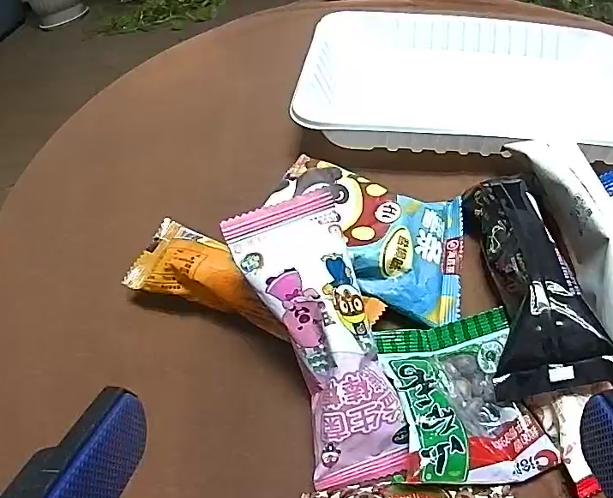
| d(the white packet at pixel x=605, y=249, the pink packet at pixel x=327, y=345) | 6.0 inches |
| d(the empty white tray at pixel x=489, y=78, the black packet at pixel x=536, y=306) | 12.2 inches |
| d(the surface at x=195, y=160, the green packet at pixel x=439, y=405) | 11.3 inches |
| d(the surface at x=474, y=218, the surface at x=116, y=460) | 10.5 inches |
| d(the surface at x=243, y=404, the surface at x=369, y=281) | 3.7 inches |
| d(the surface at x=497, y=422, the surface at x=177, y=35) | 73.5 inches |
